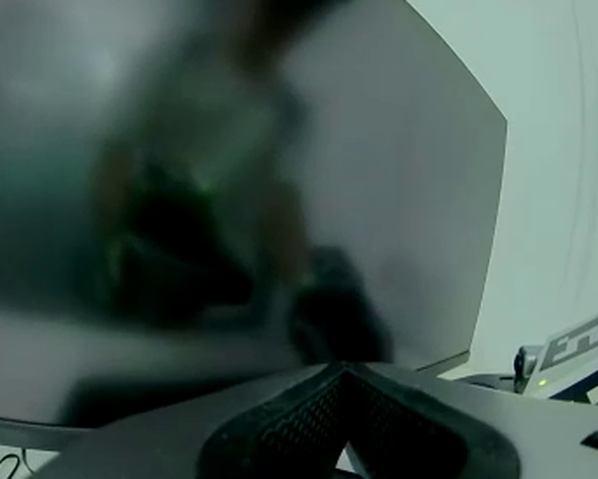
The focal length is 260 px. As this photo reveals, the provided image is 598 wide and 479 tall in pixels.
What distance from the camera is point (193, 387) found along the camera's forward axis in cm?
13.3

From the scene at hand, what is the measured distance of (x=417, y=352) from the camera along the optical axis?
0.232 meters

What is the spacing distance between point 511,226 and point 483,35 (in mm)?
652

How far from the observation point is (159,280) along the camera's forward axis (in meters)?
0.121

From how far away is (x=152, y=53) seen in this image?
103 mm

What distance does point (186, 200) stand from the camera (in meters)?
0.123

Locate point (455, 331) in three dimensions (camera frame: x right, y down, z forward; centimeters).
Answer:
(18.2, 11.1, 26.8)

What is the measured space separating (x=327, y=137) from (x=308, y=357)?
0.467 feet

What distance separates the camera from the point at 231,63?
0.397 feet

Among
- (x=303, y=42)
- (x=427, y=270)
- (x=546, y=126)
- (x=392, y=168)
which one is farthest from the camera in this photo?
(x=546, y=126)

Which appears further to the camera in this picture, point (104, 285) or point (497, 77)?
point (497, 77)

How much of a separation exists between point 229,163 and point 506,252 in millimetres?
600

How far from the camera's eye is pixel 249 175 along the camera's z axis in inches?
5.34

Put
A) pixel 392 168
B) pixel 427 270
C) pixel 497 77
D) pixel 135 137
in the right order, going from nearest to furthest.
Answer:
1. pixel 135 137
2. pixel 392 168
3. pixel 427 270
4. pixel 497 77

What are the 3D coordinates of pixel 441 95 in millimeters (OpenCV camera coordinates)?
(128, -135, 203)

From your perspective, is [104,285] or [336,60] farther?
[336,60]

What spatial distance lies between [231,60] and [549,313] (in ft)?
2.036

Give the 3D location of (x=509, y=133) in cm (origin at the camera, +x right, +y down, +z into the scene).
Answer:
(51.2, -26.8, 50.1)

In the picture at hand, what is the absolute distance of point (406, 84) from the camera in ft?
0.591

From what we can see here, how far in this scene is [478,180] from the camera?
0.254 m

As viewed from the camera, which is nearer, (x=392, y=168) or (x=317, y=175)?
(x=317, y=175)

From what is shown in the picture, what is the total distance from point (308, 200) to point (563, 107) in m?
0.683

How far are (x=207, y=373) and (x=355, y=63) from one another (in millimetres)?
212
